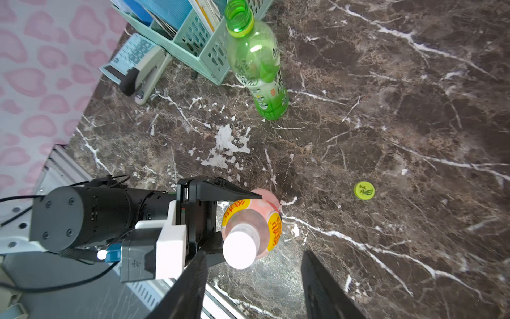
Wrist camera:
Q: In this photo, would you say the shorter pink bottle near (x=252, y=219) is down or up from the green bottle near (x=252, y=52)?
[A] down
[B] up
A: [A]
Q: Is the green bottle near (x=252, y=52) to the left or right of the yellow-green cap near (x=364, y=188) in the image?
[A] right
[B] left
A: [B]
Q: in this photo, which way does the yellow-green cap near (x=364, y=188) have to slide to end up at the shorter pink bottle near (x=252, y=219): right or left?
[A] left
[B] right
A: [A]
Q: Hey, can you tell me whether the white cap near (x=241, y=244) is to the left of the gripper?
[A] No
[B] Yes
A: [B]
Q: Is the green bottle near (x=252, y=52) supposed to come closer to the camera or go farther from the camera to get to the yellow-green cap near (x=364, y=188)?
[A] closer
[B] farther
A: [B]
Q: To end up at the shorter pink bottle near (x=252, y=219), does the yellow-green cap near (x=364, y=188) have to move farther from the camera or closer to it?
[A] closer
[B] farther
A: [A]
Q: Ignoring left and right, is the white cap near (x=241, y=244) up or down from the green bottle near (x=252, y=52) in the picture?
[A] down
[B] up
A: [A]
